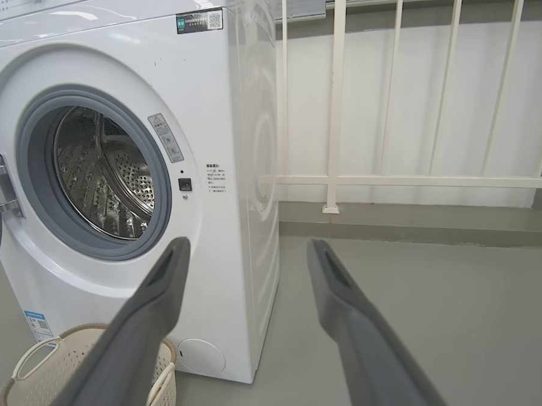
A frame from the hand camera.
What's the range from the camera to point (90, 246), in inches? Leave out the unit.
22.1

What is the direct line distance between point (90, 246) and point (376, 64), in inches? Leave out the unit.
42.8

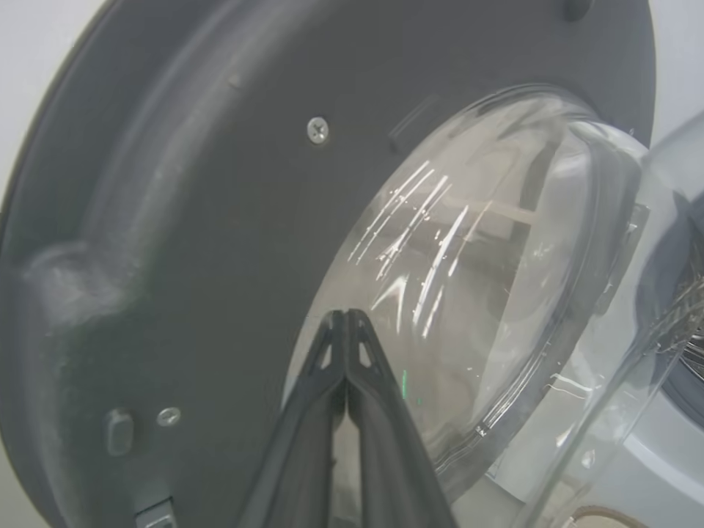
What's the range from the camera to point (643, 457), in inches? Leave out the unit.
16.2

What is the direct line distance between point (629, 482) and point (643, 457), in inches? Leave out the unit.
1.4

